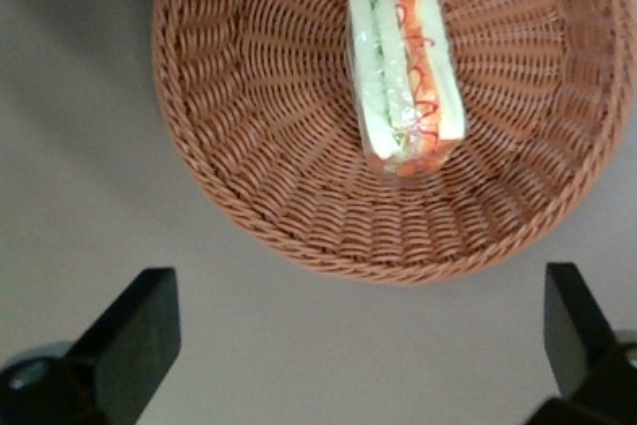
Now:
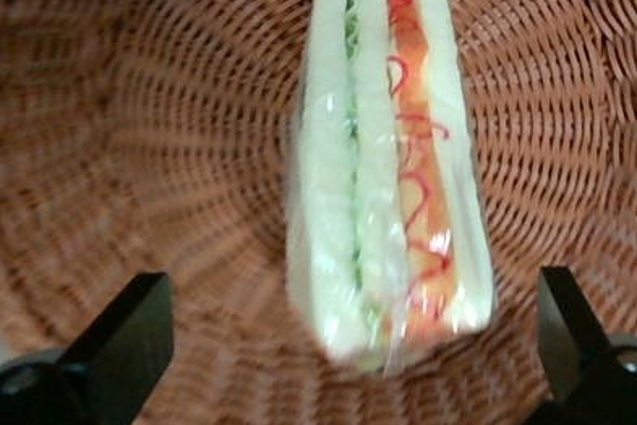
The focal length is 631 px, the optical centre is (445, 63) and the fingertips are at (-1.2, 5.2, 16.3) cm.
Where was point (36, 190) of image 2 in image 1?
[213, 119]
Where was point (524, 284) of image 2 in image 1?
[522, 140]
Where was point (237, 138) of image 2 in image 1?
[320, 72]
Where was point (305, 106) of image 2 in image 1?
[352, 41]
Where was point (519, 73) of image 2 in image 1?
[490, 0]
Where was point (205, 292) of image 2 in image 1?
[320, 171]
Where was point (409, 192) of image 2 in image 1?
[413, 76]
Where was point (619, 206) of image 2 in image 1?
[574, 76]
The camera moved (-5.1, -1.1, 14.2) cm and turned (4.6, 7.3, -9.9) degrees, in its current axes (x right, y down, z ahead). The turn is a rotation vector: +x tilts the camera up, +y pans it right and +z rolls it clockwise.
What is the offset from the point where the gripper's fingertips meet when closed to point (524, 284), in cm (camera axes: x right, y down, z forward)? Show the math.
Same point in image 1: (522, 140)
Lens distortion: small
Without the rotation = (522, 140) rotated by (-4.6, -7.3, 9.9) degrees = (423, 197)
Parallax in x = 423 - 524 = -101 px
Pixels from centre = 423 - 445 = -22 px
Depth = (focal length × move right - pixels from centre × move ahead) / parallax = (631 × (-5.1) - (-22) × 14.2) / (-101) = (-3218.1 - (-312.4)) / (-101) = -2905.7 / (-101) = 28.8 cm
Right of the camera = (x - centre x) × depth / focal length = (524 - 445) × 28.8 / 631 = 3.6 cm
Down from the camera = (y - centre y) × depth / focal length = (284 - 63) × 28.8 / 631 = 10.1 cm
From the fingertips = (right, down, depth) - fingertips = (3.6, 10.1, 28.8) - (-1.2, 5.2, 16.3) = (4.8, 4.9, 12.5) cm
If I closed now, would that point be between the fingertips? no
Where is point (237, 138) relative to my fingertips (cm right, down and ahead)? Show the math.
Same point in image 1: (320, 72)
Lens distortion: small
Without the rotation = (320, 72) rotated by (-4.6, -7.3, 9.9) degrees = (230, 94)
Parallax in y = 94 - 138 = -44 px
Pixels from centre = 94 - 63 = 31 px
Depth = (focal length × move down - pixels from centre × move ahead) / parallax = (631 × (-1.1) - 31 × 14.2) / (-44) = (-694.1 - 440.2) / (-44) = -1134.3 / (-44) = 25.8 cm
Right of the camera = (x - centre x) × depth / focal length = (237 - 445) × 25.8 / 631 = -8.5 cm
Down from the camera = (y - centre y) × depth / focal length = (138 - 63) × 25.8 / 631 = 3.1 cm
From the fingertips = (right, down, depth) - fingertips = (-8.5, 3.1, 25.8) - (-1.2, 5.2, 16.3) = (-7.3, -2.1, 9.5) cm
If I closed now, would that point be between the fingertips? no
